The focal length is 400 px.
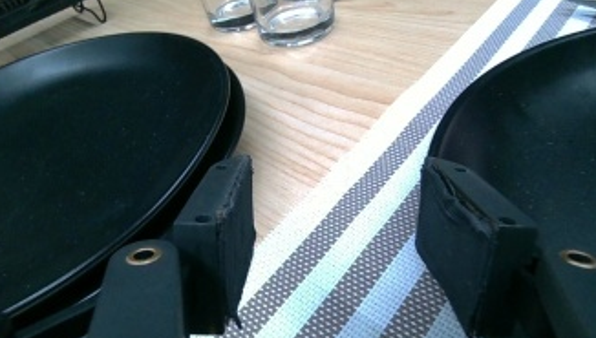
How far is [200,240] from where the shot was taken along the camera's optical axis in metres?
0.074

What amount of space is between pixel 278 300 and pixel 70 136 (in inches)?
5.99

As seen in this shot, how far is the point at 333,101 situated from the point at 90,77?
0.159 meters

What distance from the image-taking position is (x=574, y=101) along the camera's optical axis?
0.168 metres

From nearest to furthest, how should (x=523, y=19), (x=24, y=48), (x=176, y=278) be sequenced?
(x=176, y=278) < (x=523, y=19) < (x=24, y=48)

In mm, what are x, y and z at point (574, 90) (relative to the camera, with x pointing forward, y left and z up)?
(170, -121, 34)

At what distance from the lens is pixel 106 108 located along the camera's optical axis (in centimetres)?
22.8

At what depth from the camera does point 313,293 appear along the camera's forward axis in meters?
0.141

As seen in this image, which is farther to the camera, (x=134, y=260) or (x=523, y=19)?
(x=523, y=19)

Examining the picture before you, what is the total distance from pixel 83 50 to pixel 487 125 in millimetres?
249

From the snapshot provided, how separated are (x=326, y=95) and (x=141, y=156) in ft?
0.346

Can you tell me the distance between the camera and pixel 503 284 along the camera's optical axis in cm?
7.2

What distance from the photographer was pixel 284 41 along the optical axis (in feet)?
0.914

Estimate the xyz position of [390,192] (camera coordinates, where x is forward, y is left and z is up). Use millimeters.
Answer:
(167, -39, -10)

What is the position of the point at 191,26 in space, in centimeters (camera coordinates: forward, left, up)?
(34.7, 9.3, 12.4)

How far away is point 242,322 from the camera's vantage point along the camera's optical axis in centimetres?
13.8

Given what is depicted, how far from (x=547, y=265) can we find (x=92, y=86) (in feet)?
0.855

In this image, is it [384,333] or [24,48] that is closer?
[384,333]

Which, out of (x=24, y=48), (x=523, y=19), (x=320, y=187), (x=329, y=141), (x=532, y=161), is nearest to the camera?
(x=532, y=161)

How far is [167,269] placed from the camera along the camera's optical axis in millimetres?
66

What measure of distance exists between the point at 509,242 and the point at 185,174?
109 millimetres

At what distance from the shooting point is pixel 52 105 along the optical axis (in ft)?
0.801
